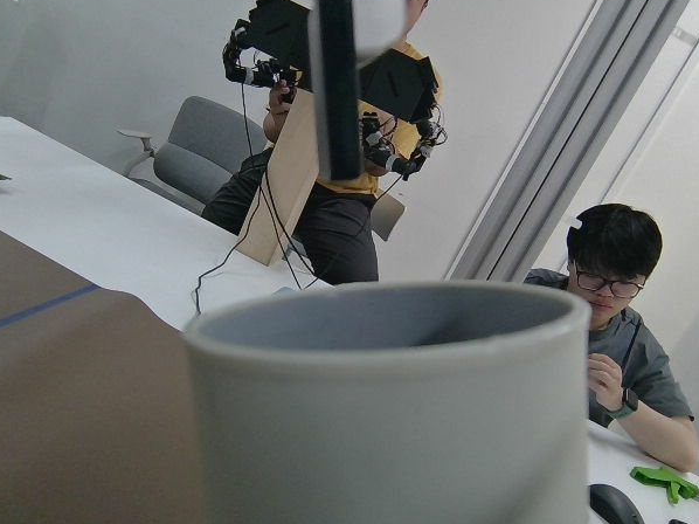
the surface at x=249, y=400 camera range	4.4 inches
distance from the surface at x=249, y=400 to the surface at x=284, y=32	45.4 inches
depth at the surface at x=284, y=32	44.8 inches
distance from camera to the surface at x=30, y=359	19.4 inches
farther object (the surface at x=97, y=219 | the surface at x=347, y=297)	The surface at x=97, y=219
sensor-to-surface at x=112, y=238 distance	41.1 inches
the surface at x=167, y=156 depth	95.7 inches
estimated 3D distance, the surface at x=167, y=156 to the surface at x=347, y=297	95.9 inches
